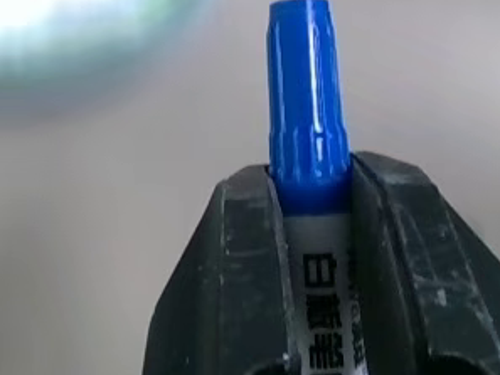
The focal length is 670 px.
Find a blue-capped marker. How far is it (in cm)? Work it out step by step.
Position in the image: (307, 135)
Endpoints: (270, 106), (341, 105)
Size in pixels = √((341 − 270)² + (106 − 105)²) = 71 px
True size ≈ 1.0 cm
Distance from the camera = focal length × true size / size in pixels = 670 × 1.0 / 71 = 9.4 cm
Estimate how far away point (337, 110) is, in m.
0.099
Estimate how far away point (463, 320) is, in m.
0.063
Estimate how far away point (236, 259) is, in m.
0.071
